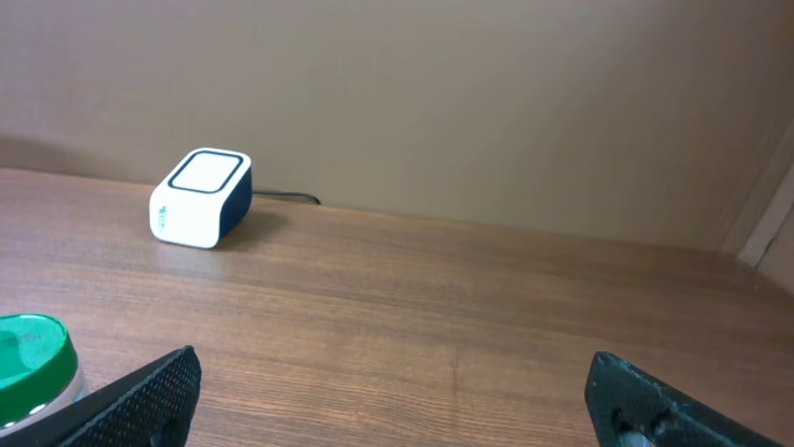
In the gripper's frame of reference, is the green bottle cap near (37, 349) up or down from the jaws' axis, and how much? Down by 81 mm
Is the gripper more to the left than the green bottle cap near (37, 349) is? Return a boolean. False
